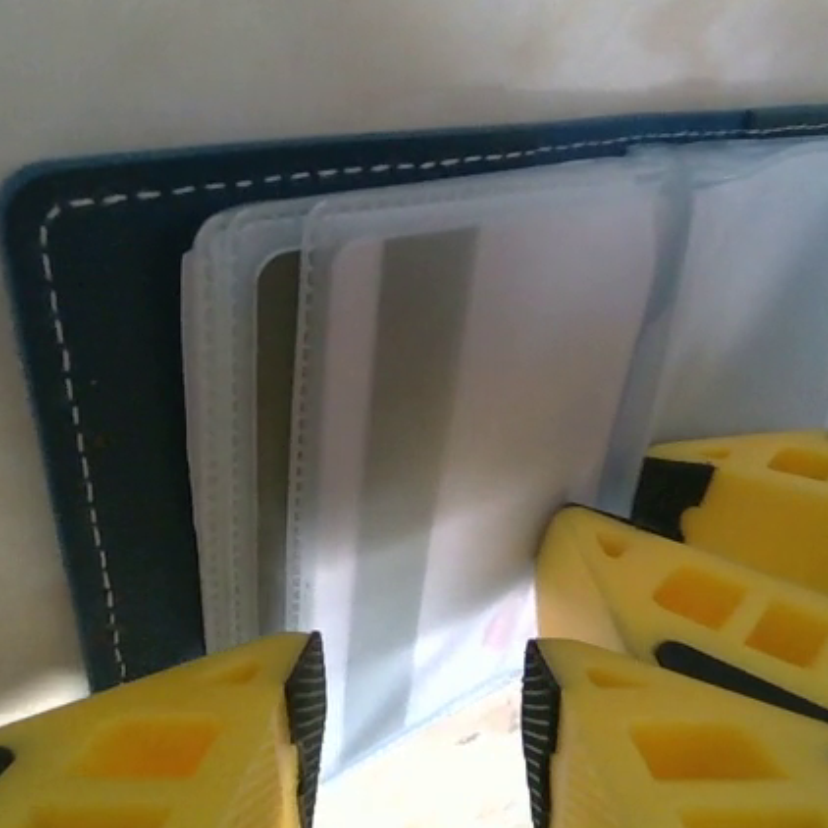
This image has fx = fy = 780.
**Question:** the card holder seen at [99, 405] less than 80mm from the end effector fingertips
Write 1 for yes and 0 for no.
**Answer:** 1

